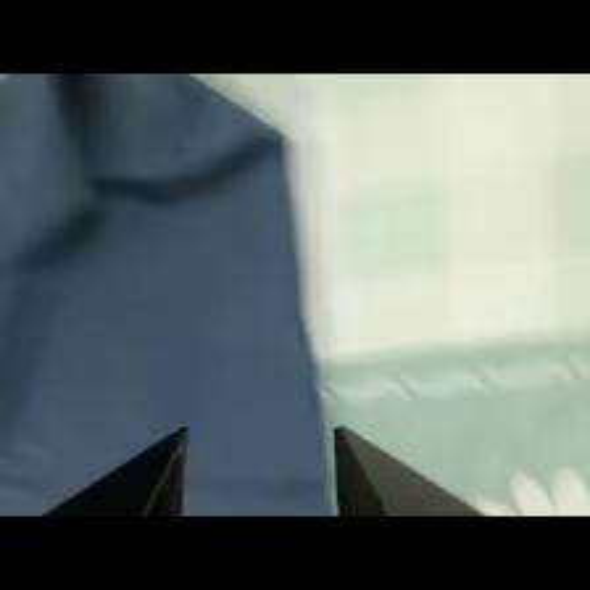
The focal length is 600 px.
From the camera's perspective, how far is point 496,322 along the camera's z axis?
28.1cm

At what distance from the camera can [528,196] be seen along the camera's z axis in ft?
0.85

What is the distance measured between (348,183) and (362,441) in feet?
0.46

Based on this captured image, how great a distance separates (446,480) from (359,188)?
15.8 cm

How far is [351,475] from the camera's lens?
173 mm

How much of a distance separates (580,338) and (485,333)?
4.0 centimetres

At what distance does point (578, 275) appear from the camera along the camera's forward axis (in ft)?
0.86

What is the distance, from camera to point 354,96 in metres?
0.27

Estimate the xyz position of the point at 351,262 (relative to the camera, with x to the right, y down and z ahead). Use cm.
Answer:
(4.6, -3.2, 29.1)

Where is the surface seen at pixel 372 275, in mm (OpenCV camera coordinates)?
(56, -25, 291)

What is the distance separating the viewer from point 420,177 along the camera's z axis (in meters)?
0.27

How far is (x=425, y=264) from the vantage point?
282 millimetres

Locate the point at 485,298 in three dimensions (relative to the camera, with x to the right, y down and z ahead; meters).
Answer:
(0.106, -0.013, 0.279)

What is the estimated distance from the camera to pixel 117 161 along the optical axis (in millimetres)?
306

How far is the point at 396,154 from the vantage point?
0.27m

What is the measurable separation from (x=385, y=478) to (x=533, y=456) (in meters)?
0.18

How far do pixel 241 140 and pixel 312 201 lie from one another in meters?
0.04

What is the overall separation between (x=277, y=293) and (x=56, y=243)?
0.13 meters
